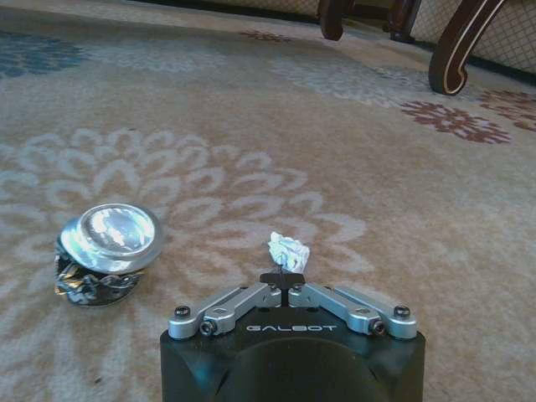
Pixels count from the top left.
From the image, the width of the small white scrap at (289, 249) is estimated at 1.4 inches.
From the lens, the small white scrap at (289, 249) is about 10.7 inches away.
